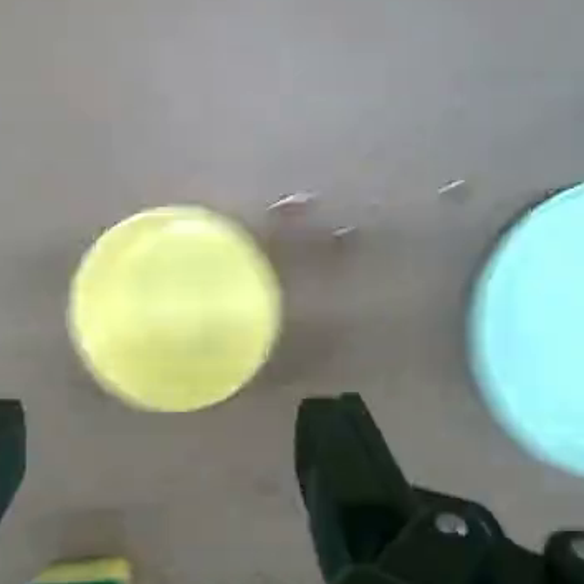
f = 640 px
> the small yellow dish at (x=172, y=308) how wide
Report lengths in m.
0.124
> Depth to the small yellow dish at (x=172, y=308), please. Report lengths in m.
0.408
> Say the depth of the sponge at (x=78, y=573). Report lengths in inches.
16.5
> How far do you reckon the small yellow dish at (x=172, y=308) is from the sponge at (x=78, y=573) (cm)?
18.9
